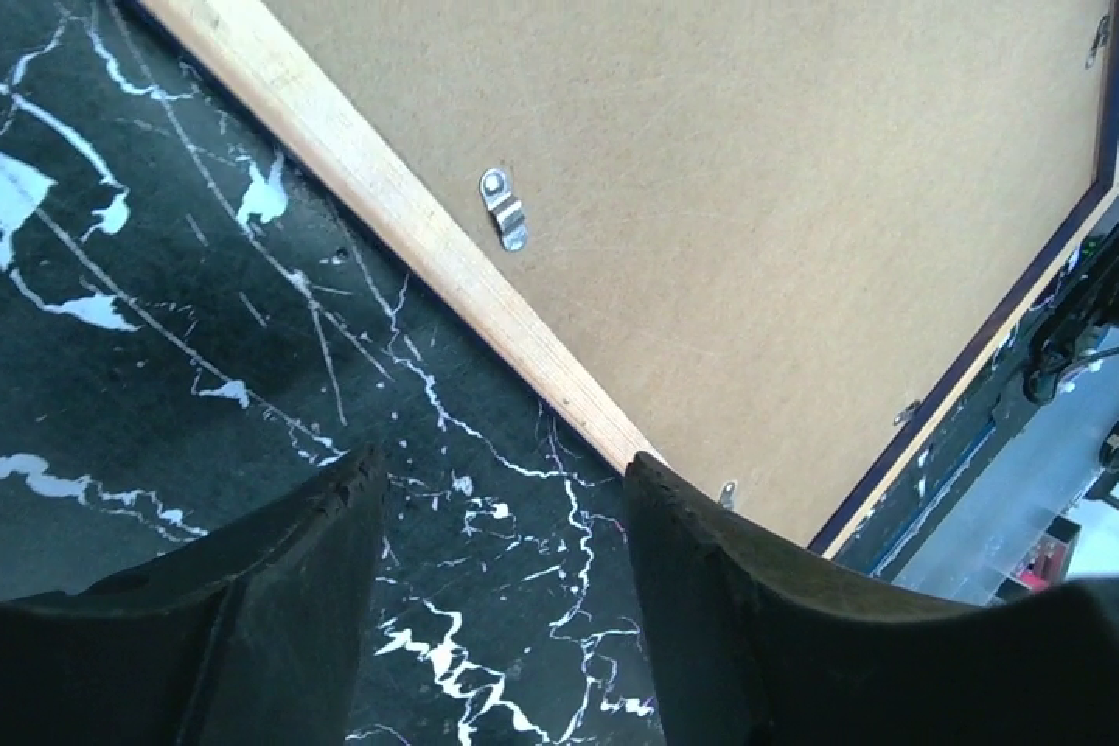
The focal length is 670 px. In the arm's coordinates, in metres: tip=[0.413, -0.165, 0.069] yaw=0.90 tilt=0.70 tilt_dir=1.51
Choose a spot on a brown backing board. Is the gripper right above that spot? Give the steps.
Brown backing board: at (802, 167)
Spot straight below the gripper: (402, 372)
Error right in the picture: about 0.151 m
Error up in the picture: about 0.040 m
Picture right, in the arm's axes = (cos(yaw), sin(yaw)) = (cos(0.90), sin(0.90)) = (0.622, 0.783)
Picture up, in the arm's axes = (-sin(yaw), cos(yaw)) = (-0.783, 0.622)
Move = error right * picture right + error up * picture up = 0.151 * (0.622, 0.783) + 0.040 * (-0.783, 0.622) = (0.063, 0.143) m
Goal = tip + move = (0.413, -0.165) + (0.063, 0.143) = (0.476, -0.022) m
Length of the move = sqrt(0.063^2 + 0.143^2) = 0.156 m
Lined up (within 0.02 m)? 0.156 >= 0.02, so no
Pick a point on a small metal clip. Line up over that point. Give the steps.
Small metal clip: at (495, 185)
Spot straight below the gripper: (402, 372)
Error right in the picture: about 0.025 m
Error up in the picture: about 0.049 m
Picture right, in the arm's axes = (cos(yaw), sin(yaw)) = (cos(0.90), sin(0.90)) = (0.622, 0.783)
Picture up, in the arm's axes = (-sin(yaw), cos(yaw)) = (-0.783, 0.622)
Move = error right * picture right + error up * picture up = 0.025 * (0.622, 0.783) + 0.049 * (-0.783, 0.622) = (-0.023, 0.050) m
Goal = tip + move = (0.413, -0.165) + (-0.023, 0.050) = (0.390, -0.115) m
Length of the move = sqrt((-0.023)^2 + 0.050^2) = 0.055 m
Lined up before the move (within 0.02 m)? 0.055 >= 0.02, so no
